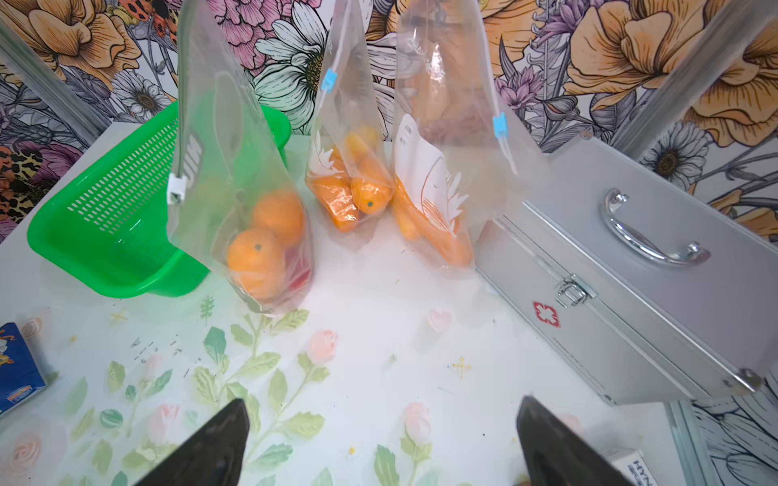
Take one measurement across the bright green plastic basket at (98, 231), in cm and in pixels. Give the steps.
Actual size ≈ 25.8 cm
Opposite edges: (94, 162), (194, 288)
Apparent size = √((194 - 94)² + (288 - 162)²) = 161 px
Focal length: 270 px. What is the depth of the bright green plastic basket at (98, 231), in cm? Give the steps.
Depth = focal length × actual size / apparent size = 270 × 25.8 / 161 = 43.3 cm
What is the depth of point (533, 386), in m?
0.36
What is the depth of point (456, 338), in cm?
39.2
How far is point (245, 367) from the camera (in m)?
0.38
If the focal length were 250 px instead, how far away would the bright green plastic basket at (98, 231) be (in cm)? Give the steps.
Depth = focal length × actual size / apparent size = 250 × 25.8 / 161 = 40.1 cm
